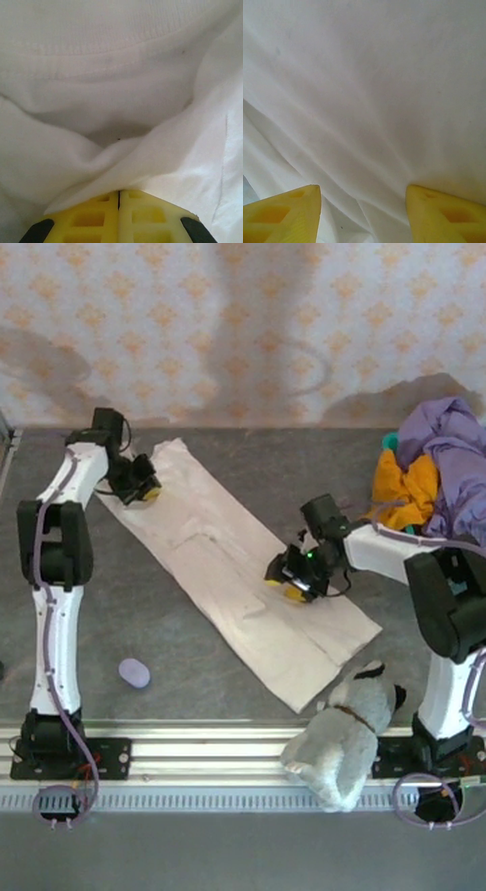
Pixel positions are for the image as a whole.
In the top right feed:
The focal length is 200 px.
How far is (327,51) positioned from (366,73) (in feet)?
0.066

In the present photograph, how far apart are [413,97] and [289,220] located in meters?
0.057

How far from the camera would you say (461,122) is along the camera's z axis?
6.5 cm

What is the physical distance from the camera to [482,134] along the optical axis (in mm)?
62

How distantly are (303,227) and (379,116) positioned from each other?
0.164 ft

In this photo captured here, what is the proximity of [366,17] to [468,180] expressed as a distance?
6.9 centimetres

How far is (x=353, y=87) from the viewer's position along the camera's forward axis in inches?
3.28

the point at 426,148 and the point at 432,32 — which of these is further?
the point at 426,148

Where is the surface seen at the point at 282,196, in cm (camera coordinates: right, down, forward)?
(-3.2, 3.0, 7.8)

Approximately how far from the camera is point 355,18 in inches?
2.70

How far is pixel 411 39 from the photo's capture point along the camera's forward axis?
61mm

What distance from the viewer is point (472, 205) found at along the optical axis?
0.231 feet

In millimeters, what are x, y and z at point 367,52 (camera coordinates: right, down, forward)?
(1, -25, 72)

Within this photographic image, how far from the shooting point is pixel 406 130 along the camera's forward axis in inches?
3.08

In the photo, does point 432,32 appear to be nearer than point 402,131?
Yes

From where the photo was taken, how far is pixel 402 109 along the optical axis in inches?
2.94
